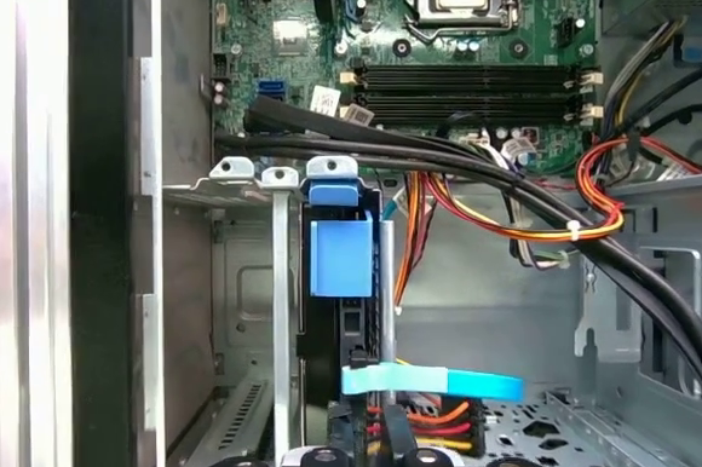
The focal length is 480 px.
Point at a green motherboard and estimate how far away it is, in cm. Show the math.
Position in the image: (270, 35)
Opposite edges: (214, 35), (596, 28)
Span in the image = √((596 - 214)² + (35 - 28)²) = 382 px
Physical span ≈ 24.6 cm
Depth = focal length · physical span / span in the image = 480 · 24.6 / 382 = 30.9 cm
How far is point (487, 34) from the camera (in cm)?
30.5
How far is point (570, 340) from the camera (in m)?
0.32
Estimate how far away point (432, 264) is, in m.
0.32
